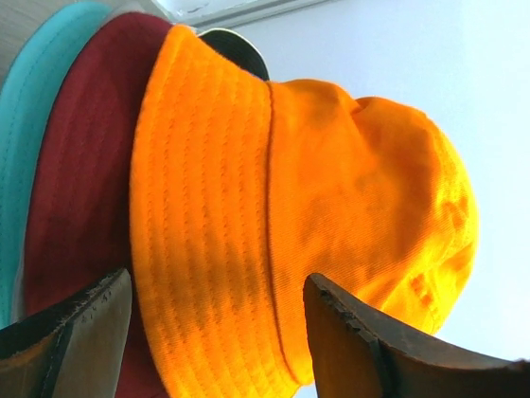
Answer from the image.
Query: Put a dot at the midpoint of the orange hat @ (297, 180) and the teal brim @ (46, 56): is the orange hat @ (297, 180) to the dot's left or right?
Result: right
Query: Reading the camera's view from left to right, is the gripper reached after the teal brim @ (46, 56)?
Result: yes
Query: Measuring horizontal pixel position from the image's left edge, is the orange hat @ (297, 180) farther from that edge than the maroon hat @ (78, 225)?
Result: yes
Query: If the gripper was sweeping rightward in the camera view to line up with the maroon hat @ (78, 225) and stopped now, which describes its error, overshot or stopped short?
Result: overshot
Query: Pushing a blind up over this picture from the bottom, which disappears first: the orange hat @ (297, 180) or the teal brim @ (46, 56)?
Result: the orange hat
